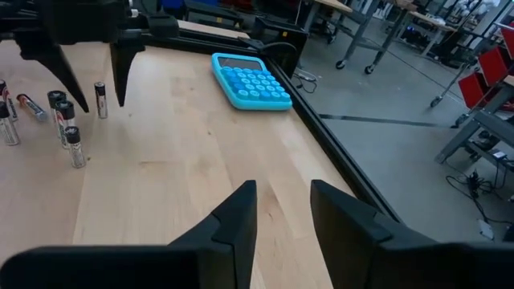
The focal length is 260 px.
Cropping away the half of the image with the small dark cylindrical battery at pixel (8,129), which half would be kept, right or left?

Right

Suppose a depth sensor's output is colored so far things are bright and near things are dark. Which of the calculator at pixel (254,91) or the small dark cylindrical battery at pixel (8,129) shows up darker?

The small dark cylindrical battery

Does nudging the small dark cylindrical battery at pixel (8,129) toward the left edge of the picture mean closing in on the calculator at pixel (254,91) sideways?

No

